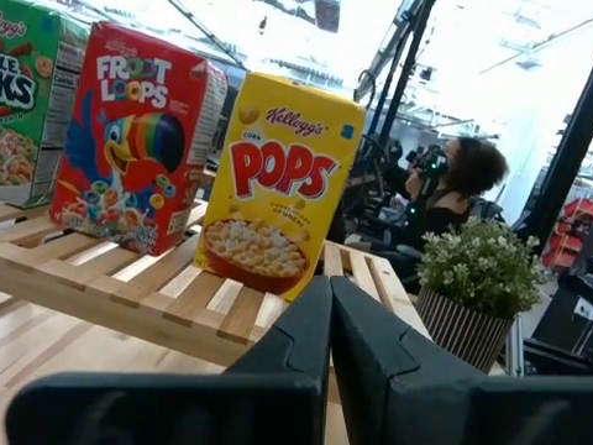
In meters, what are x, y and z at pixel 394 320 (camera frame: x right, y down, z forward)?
(0.019, 0.019, 0.077)

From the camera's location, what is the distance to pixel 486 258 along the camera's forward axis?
54.6cm

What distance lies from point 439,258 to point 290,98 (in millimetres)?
445

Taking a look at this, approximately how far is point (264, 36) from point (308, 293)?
4.954 meters

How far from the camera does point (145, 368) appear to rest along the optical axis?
0.403 metres

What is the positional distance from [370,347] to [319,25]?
16.034ft

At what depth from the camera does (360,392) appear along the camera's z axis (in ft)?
0.242

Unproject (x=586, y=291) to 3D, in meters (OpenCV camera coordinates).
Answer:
(0.602, 0.143, 0.821)

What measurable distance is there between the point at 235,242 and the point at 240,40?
16.059ft

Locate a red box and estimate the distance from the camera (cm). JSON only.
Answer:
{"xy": [140, 137], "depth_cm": 22.4}

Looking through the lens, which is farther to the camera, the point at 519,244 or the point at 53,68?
the point at 519,244

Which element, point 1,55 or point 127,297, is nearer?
point 127,297

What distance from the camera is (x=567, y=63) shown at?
146.32 inches

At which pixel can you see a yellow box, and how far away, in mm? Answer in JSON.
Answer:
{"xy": [283, 186], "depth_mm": 228}

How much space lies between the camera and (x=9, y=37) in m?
0.224

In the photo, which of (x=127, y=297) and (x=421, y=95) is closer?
(x=127, y=297)

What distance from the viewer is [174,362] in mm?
429

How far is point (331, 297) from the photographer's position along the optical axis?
0.294 feet

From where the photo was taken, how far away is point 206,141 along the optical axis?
24.8 cm
